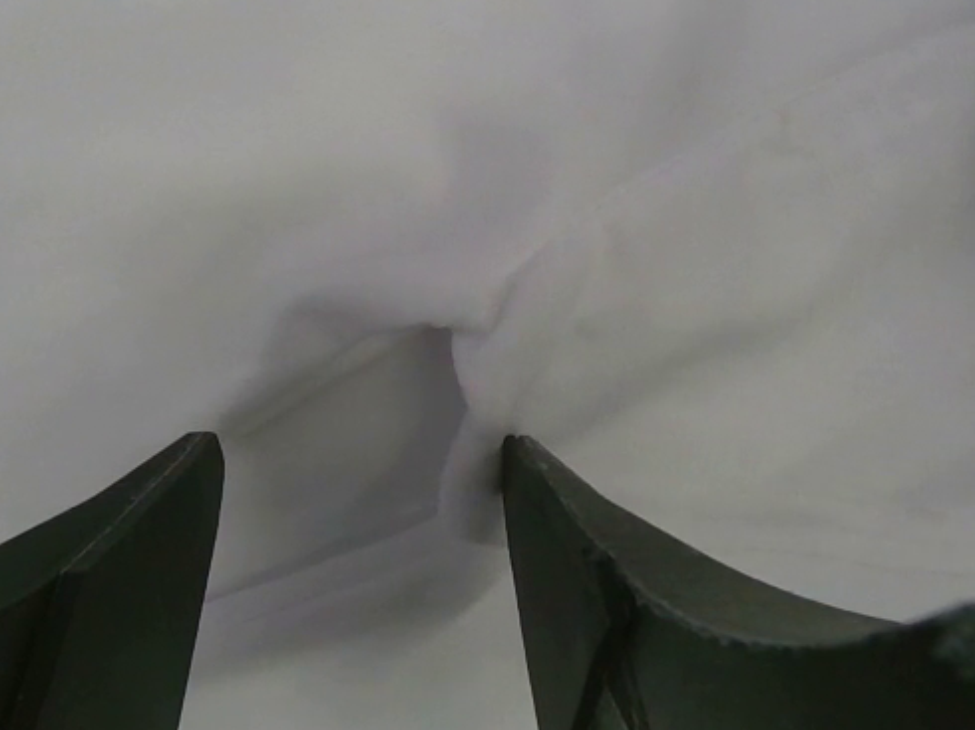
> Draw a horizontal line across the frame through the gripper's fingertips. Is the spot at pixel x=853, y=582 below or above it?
below
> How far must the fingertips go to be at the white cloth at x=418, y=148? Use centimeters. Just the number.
6.3
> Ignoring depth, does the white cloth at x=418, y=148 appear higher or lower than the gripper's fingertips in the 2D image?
higher
